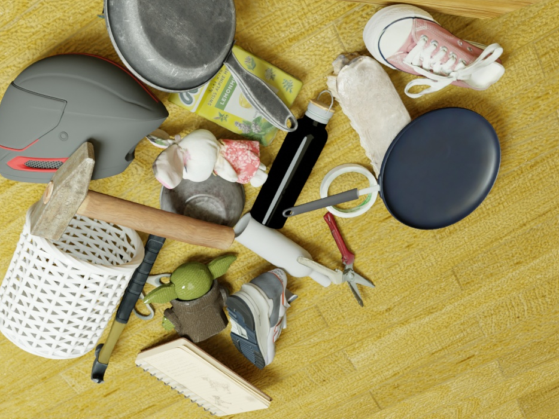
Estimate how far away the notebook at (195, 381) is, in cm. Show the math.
Opposite edges: (155, 346), (254, 410)
True size across the line of sight ≈ 22.2 cm
Size in the image = √((254 - 155)² + (410 - 346)²) = 118 px
Focal length ≈ 550 px
Depth = focal length · true size / size in the image = 550 · 22.2 / 118 = 103.5 cm
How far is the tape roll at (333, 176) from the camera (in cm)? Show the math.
Opposite edges: (319, 192), (377, 192)
True size across the line of sight ≈ 9.8 cm
Size in the image = 377 - 319 = 58 px
Depth = focal length · true size / size in the image = 550 · 9.8 / 58 = 92.9 cm
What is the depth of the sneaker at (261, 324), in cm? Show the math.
Opposite edges: (280, 268), (245, 357)
True size across the line of sight ≈ 17.1 cm
Size in the image = √((280 - 245)² + (357 - 268)²) = 96 px
Depth = focal length · true size / size in the image = 550 · 17.1 / 96 = 98.0 cm
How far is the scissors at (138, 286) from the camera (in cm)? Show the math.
Opposite edges: (155, 239), (119, 323)
True size across the line of sight ≈ 16.6 cm
Size in the image = √((155 - 119)² + (323 - 239)²) = 91 px
Depth = focal length · true size / size in the image = 550 · 16.6 / 91 = 100.3 cm
